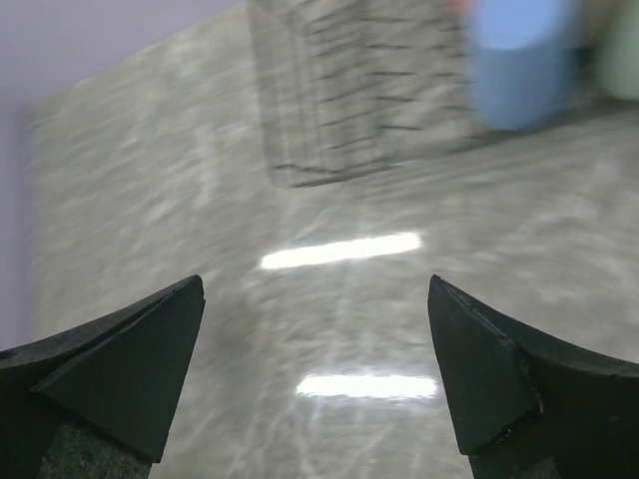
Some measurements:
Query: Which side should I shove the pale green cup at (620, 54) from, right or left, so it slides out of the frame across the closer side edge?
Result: left
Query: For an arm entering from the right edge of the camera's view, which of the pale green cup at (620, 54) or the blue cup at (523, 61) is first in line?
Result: the pale green cup
